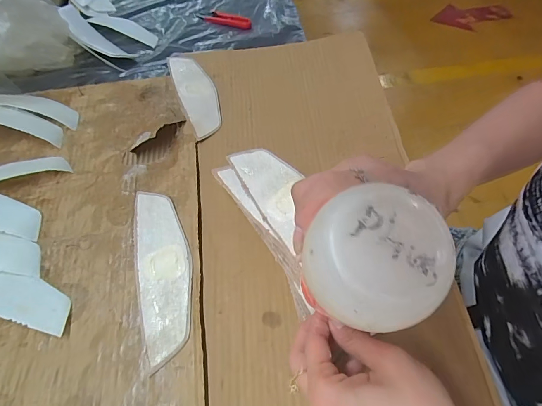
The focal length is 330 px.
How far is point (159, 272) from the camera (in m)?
0.316
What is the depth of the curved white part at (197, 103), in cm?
45.5
